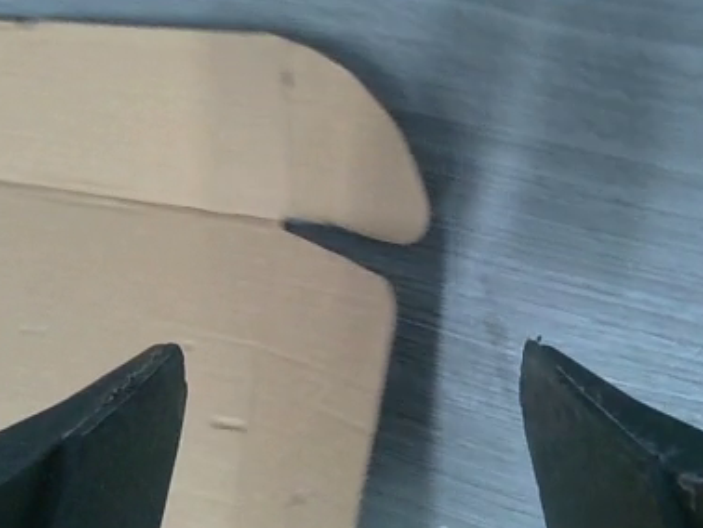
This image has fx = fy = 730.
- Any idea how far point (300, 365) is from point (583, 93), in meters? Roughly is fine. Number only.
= 0.13
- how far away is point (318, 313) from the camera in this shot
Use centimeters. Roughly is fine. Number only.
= 25
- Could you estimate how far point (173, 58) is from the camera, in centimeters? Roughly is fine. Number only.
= 24
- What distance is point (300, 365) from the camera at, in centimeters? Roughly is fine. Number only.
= 26
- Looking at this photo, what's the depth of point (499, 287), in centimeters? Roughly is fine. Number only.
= 22
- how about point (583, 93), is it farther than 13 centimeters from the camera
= yep
